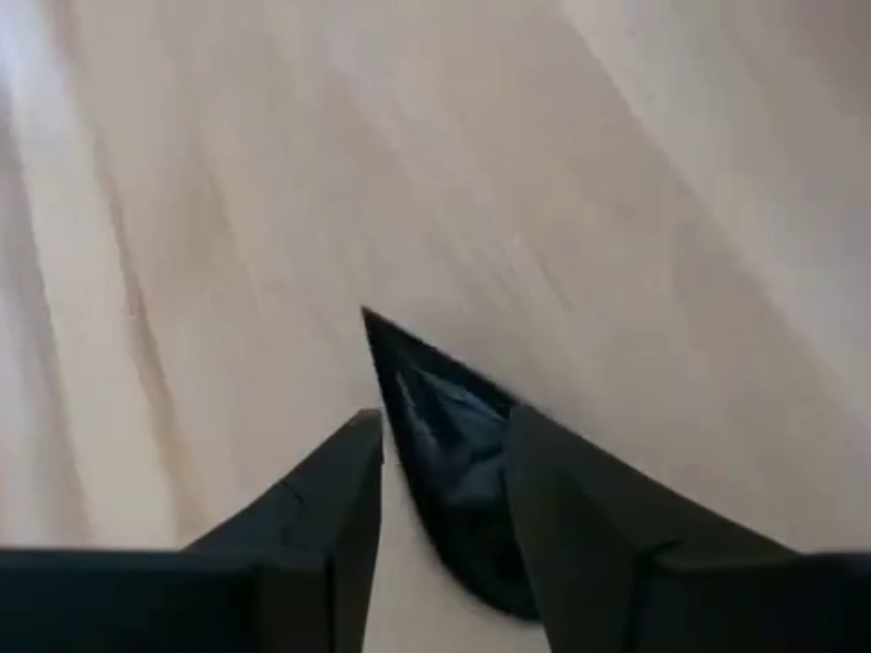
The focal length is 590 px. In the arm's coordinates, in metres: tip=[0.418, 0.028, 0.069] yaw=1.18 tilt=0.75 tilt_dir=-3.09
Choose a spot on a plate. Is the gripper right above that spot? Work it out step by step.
Plate: pixel (456, 463)
Going straight down, the gripper lands at: (496, 456)
Gap right in the image ≈ -0.011 m
Gap up in the image ≈ -0.001 m
Image right, in the arm's axes = (cos(yaw), sin(yaw)) = (cos(1.18), sin(1.18)) = (0.381, 0.925)
Image up, in the arm's axes = (-sin(yaw), cos(yaw)) = (-0.925, 0.381)
Move = gap right × image right + gap up × image up = -0.011 × (0.381, 0.925) + (-0.001) × (-0.925, 0.381) = (-0.003, -0.011) m
Target = tip + move = (0.418, 0.028) + (-0.003, -0.011) = (0.415, 0.017) m
Distance to move = √((-0.003)² + (-0.011)²) = 0.011 m
Lined up (within 0.02 m)? 0.011 < 0.02, so yes
